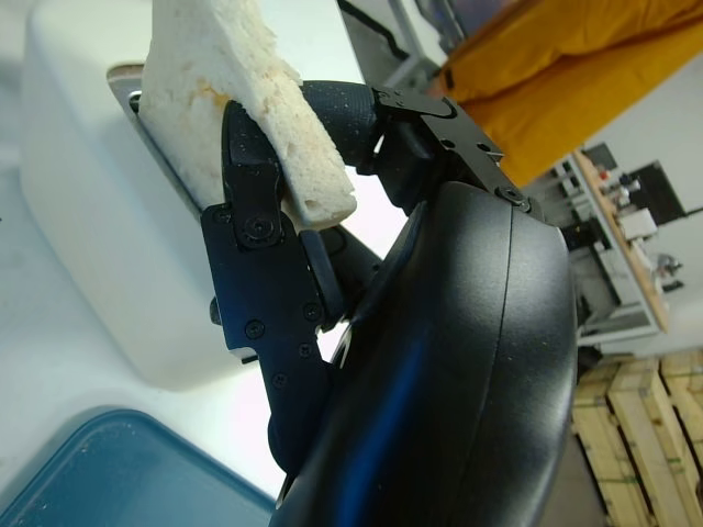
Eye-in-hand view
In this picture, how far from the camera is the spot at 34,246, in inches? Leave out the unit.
9.8
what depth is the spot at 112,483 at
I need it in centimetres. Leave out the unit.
22.6
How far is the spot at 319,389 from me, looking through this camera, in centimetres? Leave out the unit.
6.9
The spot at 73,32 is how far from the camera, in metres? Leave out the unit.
0.151
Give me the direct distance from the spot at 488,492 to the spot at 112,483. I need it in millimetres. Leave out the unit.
283
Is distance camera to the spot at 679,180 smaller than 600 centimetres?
Yes
